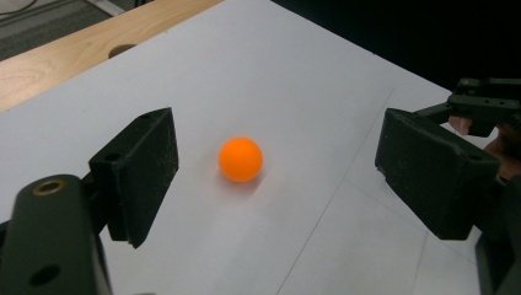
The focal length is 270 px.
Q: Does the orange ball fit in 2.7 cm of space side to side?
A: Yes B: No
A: B
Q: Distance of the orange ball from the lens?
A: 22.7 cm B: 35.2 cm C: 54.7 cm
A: A
